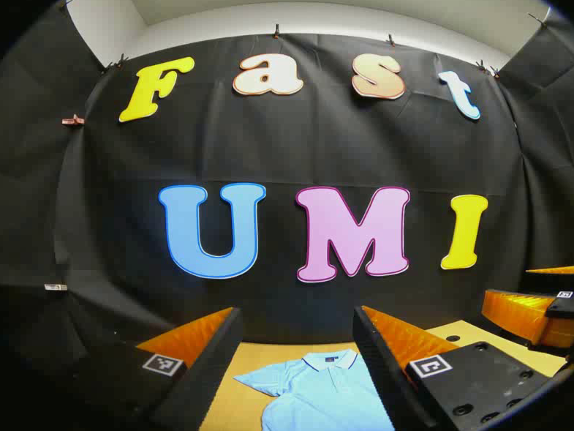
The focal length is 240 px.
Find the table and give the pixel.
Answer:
[243, 405]

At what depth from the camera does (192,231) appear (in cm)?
61.7

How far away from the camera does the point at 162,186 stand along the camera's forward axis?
61.5 cm

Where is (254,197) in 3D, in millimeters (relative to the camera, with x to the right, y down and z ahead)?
(-86, -55, 615)

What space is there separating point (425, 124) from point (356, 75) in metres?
0.294

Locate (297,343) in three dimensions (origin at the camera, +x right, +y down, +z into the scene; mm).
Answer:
(29, 509, 706)

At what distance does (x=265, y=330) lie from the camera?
67.8cm

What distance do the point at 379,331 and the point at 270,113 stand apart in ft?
2.199

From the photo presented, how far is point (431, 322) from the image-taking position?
0.635 meters

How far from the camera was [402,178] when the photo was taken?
0.609 metres

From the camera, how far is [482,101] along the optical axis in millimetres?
519

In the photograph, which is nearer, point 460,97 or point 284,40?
point 460,97

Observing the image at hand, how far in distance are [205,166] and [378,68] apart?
68.5cm

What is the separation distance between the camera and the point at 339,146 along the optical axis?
62.2 centimetres

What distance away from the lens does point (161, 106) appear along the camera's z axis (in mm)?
615

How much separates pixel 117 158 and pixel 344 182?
734 millimetres
